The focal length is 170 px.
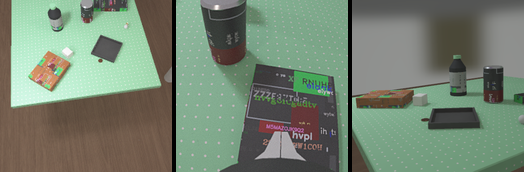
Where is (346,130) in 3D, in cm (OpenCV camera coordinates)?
(13.6, 7.3, 23.8)

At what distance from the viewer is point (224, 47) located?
0.815 ft

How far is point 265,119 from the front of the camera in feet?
0.716

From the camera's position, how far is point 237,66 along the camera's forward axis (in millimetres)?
292

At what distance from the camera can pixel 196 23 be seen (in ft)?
1.160

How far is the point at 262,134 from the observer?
0.678 ft

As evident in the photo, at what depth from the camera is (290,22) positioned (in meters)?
0.370

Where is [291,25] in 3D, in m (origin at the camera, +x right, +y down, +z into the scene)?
(0.065, -0.140, 0.365)

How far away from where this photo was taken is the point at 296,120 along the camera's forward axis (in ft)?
0.719

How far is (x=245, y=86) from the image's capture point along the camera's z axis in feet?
0.892

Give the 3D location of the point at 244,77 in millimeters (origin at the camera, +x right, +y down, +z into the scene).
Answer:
(-30, -13, 281)

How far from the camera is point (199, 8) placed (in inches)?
15.26
